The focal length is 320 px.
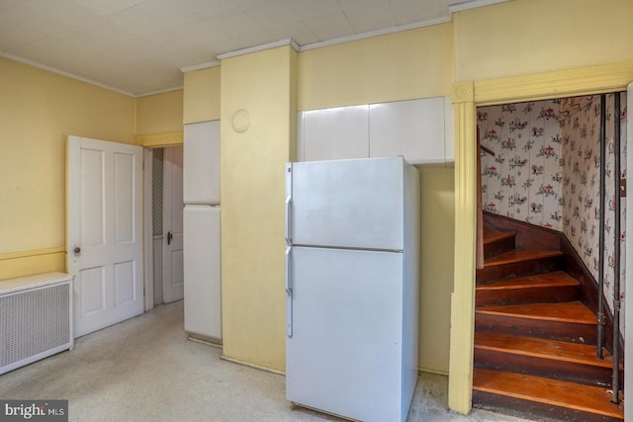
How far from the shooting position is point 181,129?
3.57 meters

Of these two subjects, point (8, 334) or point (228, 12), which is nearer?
point (228, 12)

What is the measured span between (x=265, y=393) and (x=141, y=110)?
3427mm

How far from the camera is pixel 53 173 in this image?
10.2ft

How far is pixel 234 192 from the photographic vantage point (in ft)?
8.94

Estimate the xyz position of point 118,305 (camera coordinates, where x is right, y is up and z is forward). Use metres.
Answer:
(-2.23, -1.07, 3.58)

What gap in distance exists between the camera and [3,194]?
9.04 ft

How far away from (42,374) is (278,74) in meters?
3.04

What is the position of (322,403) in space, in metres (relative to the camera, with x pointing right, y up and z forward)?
(0.04, -1.21, 2.00)

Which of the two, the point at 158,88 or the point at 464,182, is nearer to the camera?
the point at 464,182

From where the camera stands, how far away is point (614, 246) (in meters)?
2.01

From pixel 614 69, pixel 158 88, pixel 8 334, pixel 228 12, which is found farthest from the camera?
pixel 158 88

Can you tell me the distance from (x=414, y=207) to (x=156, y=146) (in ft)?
10.2

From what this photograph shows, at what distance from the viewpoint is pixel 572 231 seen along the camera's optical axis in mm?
3014

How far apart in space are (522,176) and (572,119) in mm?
673

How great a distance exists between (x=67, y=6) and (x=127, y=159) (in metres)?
1.81

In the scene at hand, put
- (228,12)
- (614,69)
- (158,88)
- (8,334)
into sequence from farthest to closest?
(158,88)
(8,334)
(228,12)
(614,69)

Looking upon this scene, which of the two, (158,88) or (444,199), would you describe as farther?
(158,88)

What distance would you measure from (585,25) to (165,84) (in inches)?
142

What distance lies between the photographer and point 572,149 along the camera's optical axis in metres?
3.03

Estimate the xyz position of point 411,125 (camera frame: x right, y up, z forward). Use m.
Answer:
(0.68, 0.62, 2.29)

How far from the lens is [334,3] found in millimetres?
2039

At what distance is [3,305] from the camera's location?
251 cm
